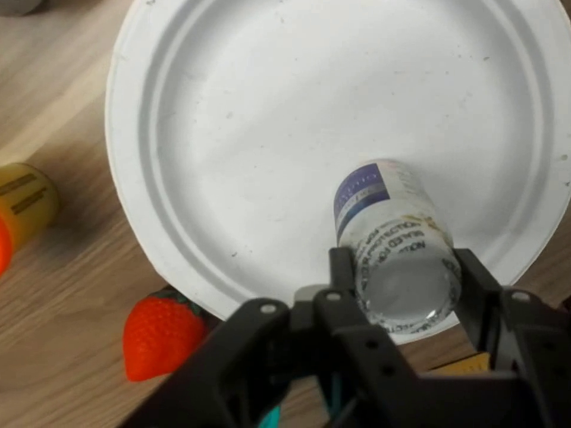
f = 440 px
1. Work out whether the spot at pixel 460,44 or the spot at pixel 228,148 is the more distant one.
The spot at pixel 228,148
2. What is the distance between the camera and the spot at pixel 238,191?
~9.0 inches
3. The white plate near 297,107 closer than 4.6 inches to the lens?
No
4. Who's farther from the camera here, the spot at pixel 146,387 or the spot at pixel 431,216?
The spot at pixel 146,387
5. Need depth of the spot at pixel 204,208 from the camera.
~9.1 inches
